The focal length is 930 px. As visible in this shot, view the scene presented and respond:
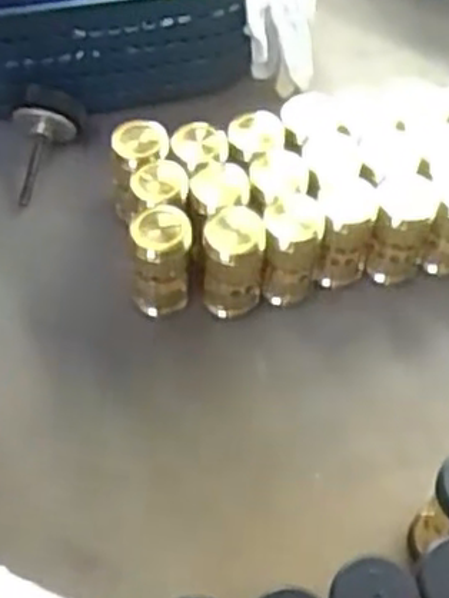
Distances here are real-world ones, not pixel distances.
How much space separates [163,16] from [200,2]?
0.02 meters

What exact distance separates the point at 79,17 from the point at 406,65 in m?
0.22

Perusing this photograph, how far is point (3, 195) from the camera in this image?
550 mm

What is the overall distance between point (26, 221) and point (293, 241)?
165mm

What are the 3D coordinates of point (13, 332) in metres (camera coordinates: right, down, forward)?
(-0.113, 0.018, 0.498)

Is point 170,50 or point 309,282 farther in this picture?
point 170,50

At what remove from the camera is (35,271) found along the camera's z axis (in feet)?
1.71

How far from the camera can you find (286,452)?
0.47 metres

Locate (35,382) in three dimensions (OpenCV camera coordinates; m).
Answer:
(-0.098, 0.043, 0.486)

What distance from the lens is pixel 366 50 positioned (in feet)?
2.08

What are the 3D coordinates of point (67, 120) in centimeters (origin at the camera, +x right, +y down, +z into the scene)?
(-9.5, -10.8, 55.5)

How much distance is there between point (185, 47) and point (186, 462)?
25.5 centimetres

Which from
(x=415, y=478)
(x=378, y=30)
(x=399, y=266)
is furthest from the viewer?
(x=378, y=30)

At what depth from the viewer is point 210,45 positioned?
570 mm

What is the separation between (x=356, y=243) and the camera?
498mm

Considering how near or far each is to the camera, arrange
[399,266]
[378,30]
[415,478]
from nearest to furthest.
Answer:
[415,478], [399,266], [378,30]

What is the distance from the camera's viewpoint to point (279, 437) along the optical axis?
47.8cm

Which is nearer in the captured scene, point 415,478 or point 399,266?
point 415,478

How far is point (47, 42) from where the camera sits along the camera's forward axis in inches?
21.29

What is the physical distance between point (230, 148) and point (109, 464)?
179mm

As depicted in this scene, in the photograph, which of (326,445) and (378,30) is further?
(378,30)

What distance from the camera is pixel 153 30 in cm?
54.9

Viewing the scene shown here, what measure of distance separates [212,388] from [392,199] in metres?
0.14
